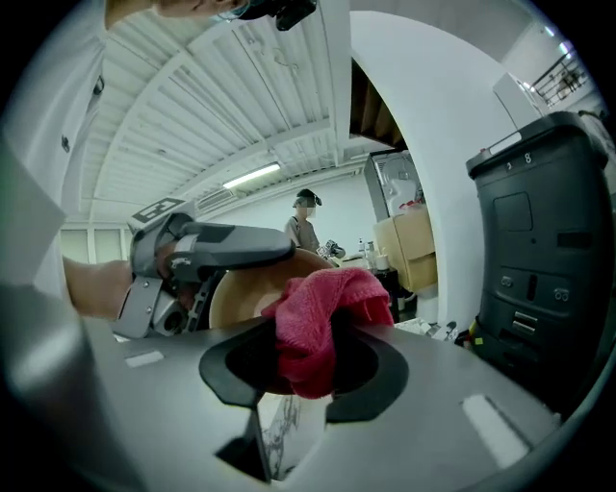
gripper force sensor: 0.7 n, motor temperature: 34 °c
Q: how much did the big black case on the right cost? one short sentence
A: i can't tell its price from a photo.
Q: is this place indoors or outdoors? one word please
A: indoors
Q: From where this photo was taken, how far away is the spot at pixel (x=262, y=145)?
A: roughly 202.6 cm
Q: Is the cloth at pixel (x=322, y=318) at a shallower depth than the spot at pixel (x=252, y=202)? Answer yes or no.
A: yes
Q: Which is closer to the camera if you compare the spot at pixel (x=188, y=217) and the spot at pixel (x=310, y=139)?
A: the spot at pixel (x=188, y=217)
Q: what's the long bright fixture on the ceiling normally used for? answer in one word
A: lighting
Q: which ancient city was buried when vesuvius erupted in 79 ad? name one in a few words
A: pompeii
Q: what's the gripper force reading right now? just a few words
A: 0.7 n
